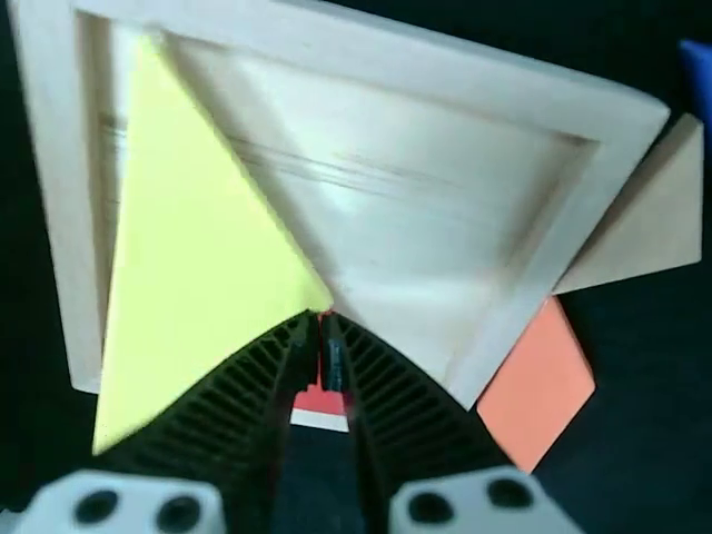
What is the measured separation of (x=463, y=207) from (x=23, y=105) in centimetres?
10.2

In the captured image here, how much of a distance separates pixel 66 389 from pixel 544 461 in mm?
174

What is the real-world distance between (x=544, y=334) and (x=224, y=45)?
0.11m

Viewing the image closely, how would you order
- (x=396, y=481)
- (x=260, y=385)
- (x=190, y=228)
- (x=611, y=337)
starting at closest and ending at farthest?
(x=396, y=481)
(x=260, y=385)
(x=190, y=228)
(x=611, y=337)

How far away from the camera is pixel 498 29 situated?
98 millimetres

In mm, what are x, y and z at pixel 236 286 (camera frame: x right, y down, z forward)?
(-30, 7, 135)

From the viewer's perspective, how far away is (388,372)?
10.5 cm

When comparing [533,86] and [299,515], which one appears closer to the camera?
[533,86]

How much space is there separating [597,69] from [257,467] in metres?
0.10

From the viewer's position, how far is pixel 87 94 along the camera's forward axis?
0.341ft

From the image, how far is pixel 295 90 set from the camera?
10.4cm

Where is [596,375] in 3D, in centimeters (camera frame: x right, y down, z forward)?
(7.8, 3.7, 16.1)

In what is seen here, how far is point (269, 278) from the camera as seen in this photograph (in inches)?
5.26

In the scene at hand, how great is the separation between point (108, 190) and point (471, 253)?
0.09m

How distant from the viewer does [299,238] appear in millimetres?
129

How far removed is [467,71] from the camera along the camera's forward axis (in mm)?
96

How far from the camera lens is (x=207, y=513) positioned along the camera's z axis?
7.3 cm

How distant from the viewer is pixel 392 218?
123 mm

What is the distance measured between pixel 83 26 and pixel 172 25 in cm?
1.7

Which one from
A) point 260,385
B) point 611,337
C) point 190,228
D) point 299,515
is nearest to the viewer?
point 260,385

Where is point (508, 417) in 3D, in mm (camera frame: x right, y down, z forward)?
(53, 53, 168)

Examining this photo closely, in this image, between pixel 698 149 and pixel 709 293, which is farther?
pixel 709 293

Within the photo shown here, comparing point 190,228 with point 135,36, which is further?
point 190,228
